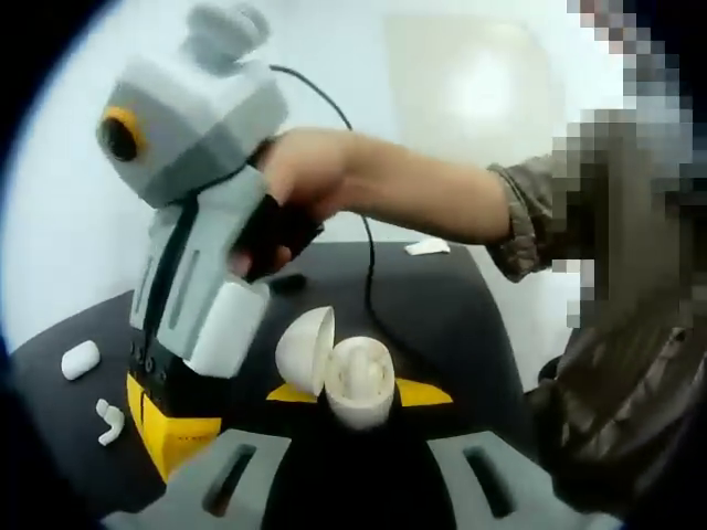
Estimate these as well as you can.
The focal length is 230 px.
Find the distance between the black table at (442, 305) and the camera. Maybe 238 millimeters.
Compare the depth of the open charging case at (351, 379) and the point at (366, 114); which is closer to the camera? Pretty sure it's the open charging case at (351, 379).
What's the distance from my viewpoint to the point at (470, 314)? About 211 millimeters.
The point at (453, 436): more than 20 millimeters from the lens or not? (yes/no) Yes
